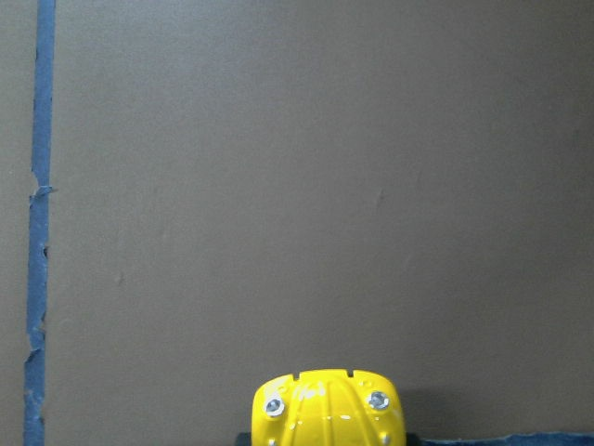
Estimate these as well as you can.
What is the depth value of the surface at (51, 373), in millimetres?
198mm.

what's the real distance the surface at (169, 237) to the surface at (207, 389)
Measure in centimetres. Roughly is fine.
7cm.

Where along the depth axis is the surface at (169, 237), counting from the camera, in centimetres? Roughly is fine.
20cm.

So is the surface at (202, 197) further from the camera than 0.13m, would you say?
Yep.

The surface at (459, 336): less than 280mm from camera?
Yep.

